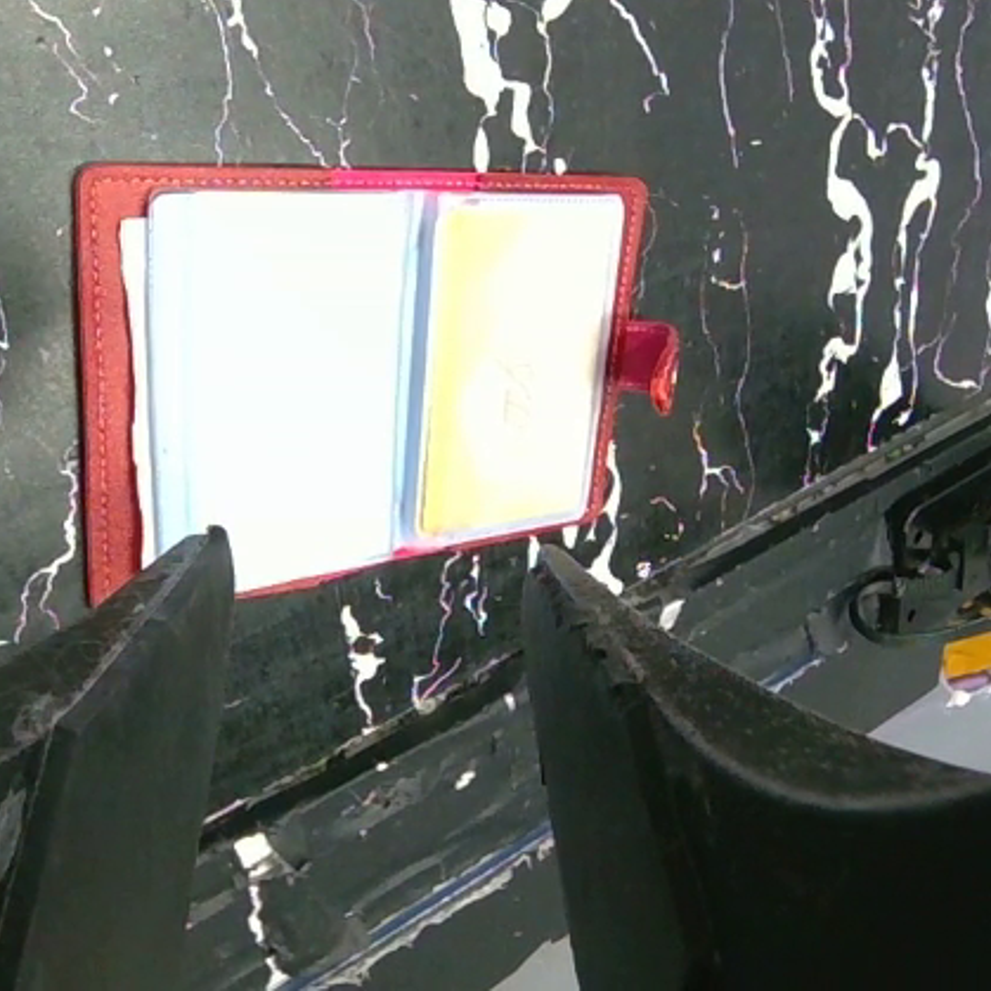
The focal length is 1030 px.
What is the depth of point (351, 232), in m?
0.24
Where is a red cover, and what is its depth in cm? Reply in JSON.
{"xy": [114, 188], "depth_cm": 21.4}
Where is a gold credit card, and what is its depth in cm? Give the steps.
Location: (526, 251)
Edge pixels: (511, 525), (526, 202)
Span in the image = √((526 - 511)² + (525 - 202)²) = 323 px
Actual span ≈ 8.9 cm
Depth = focal length · actual span / span in the image = 1030 · 8.9 / 323 = 28.4 cm
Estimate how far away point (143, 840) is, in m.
0.10
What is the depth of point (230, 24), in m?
0.22
